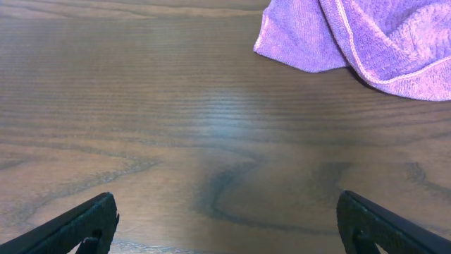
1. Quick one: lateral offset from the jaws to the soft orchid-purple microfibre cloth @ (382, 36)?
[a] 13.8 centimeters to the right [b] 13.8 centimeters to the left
[a] 13.8 centimeters to the right
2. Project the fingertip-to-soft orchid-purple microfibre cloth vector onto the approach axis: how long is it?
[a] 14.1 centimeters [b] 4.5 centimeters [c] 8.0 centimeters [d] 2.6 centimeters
[a] 14.1 centimeters
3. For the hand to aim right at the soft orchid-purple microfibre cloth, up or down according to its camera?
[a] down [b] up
[b] up
